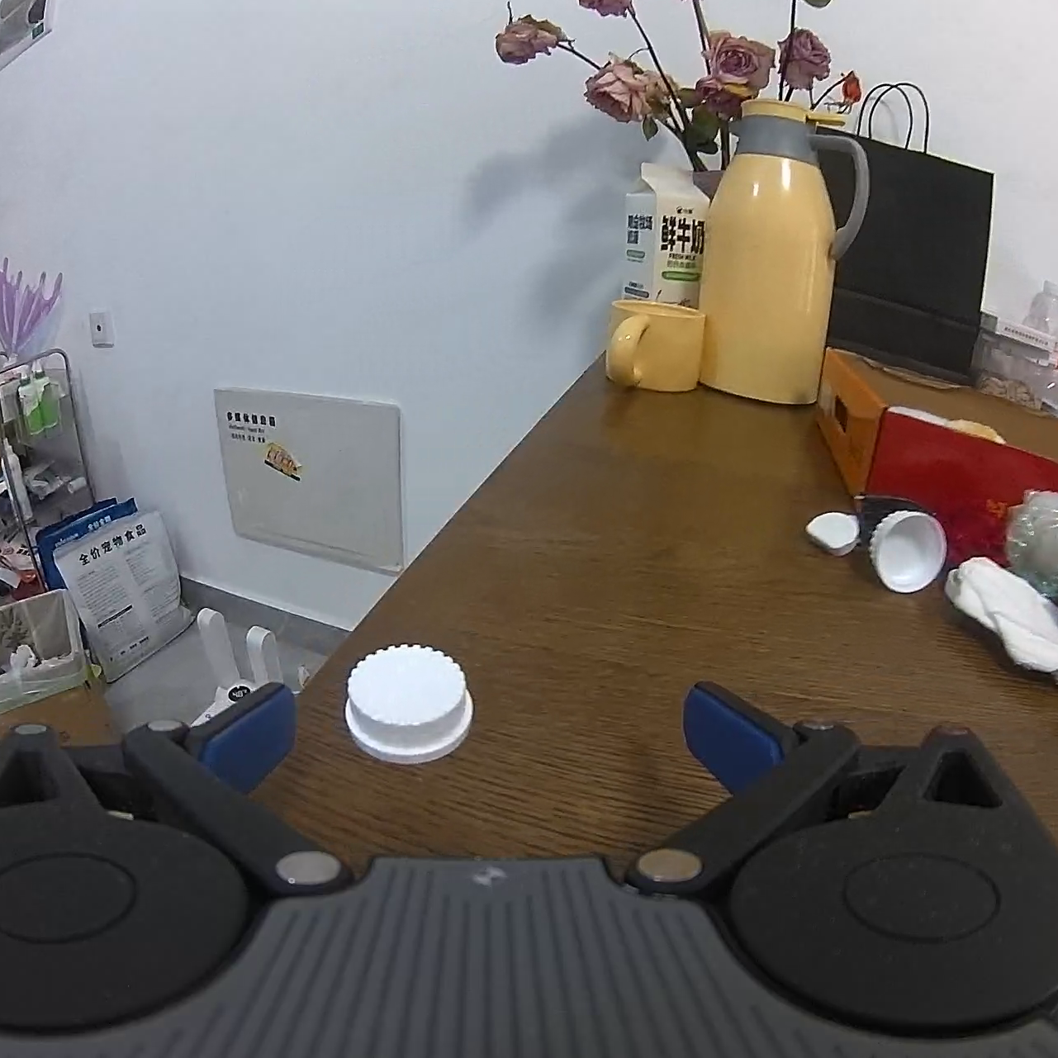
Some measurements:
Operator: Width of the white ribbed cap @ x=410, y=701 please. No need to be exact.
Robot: 4 cm.
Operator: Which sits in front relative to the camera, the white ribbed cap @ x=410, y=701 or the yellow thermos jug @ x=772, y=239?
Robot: The white ribbed cap.
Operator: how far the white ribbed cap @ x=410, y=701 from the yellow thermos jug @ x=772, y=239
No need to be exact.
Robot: 53 cm.
